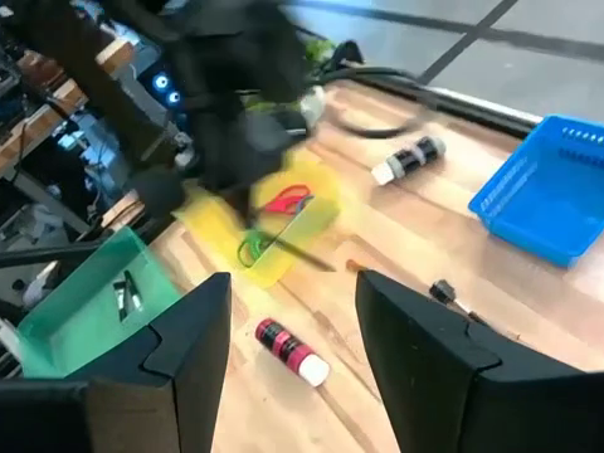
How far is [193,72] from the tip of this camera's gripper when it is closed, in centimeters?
25.4

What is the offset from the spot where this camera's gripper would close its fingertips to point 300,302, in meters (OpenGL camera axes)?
(-0.004, -0.082, -0.433)

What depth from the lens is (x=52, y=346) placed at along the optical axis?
0.674 meters

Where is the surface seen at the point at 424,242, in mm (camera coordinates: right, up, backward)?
(150, -19, -523)

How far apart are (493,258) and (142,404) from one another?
1.606 ft

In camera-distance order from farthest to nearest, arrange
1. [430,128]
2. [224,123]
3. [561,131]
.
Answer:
[430,128] → [561,131] → [224,123]

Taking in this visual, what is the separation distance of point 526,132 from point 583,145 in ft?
0.227

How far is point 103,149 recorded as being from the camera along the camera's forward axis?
219.5cm

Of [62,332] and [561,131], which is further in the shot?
[62,332]

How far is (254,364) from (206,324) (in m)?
0.469

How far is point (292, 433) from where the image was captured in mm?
450

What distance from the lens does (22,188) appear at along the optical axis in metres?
1.499

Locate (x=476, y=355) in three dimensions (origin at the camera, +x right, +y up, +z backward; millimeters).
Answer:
(28, -21, -68)

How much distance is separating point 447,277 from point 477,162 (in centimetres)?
17.1

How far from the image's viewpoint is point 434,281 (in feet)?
1.605

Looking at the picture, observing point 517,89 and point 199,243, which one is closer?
point 199,243

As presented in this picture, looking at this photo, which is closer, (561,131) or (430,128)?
(561,131)

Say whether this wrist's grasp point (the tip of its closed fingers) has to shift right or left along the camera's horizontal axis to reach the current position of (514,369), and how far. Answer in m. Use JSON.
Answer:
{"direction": "right", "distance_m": 0.031}

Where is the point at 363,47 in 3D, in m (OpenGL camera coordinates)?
(0.331, 0.989, -2.286)

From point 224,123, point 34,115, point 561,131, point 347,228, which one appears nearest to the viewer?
point 224,123

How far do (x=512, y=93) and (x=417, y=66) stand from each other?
0.493 meters

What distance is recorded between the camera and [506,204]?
1.649 ft

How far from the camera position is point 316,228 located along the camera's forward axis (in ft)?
1.904

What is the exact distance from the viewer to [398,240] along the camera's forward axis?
1.767ft

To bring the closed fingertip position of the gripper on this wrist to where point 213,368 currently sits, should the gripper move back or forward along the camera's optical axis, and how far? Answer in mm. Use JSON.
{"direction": "back", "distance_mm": 28}

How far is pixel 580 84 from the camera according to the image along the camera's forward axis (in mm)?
1576

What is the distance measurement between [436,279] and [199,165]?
300 millimetres
